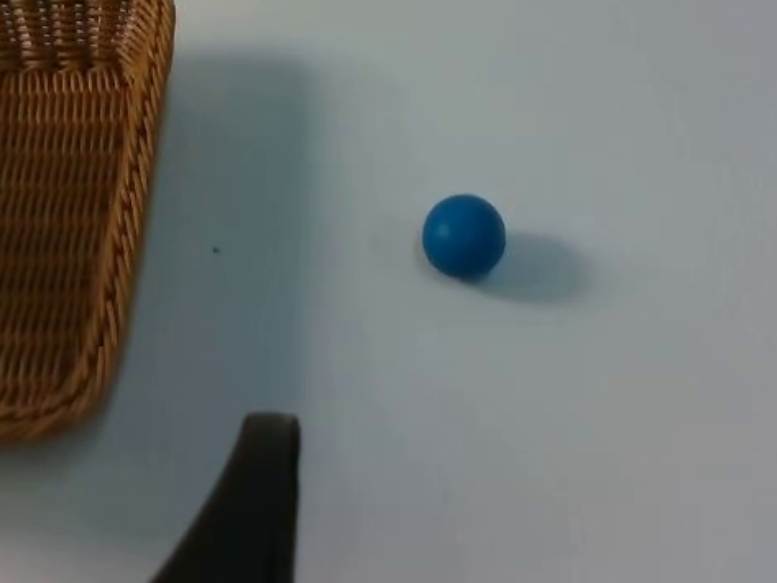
depth to the ball @ 462,237	50 cm.
depth to the basket @ 142,155	50 cm.
gripper opening for the ball @ 462,237	4 cm.
